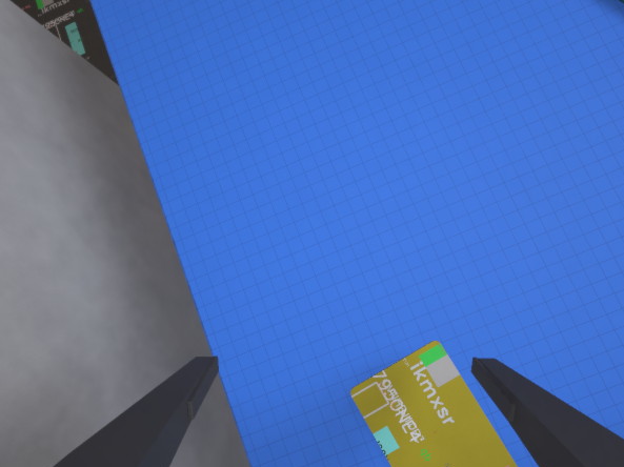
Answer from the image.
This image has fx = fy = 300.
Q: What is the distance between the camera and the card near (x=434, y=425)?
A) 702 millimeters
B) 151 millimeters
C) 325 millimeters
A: B
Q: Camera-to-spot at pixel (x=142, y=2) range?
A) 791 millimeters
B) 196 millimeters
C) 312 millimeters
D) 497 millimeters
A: B
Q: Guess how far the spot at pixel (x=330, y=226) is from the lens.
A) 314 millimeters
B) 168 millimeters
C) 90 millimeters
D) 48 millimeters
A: B
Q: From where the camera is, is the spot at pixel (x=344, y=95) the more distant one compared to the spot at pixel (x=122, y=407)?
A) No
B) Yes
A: A
